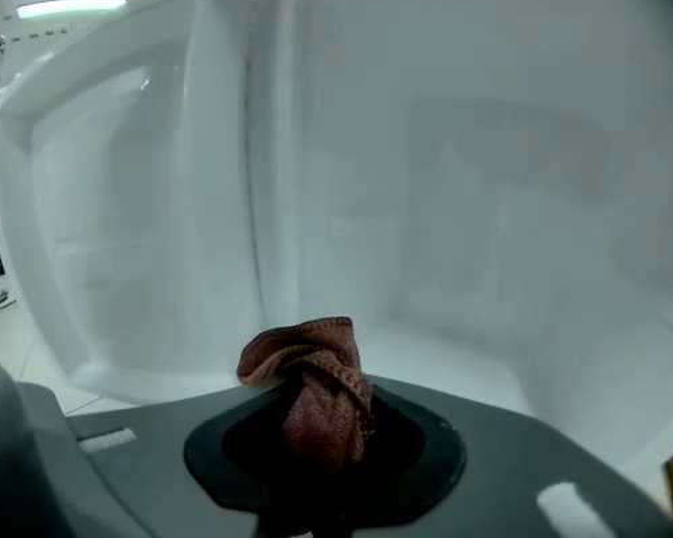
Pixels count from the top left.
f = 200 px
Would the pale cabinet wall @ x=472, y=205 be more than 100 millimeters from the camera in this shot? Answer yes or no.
yes
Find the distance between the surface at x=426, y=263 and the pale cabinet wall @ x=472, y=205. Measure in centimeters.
Just about 7.9 centimeters.
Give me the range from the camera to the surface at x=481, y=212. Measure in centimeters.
The camera is 18.2 centimeters from the surface at x=481, y=212.
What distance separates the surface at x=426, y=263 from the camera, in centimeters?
Close to 22.0 centimeters.
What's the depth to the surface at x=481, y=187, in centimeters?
Roughly 17.5 centimeters.
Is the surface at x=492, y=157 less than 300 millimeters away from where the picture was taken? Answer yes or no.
yes
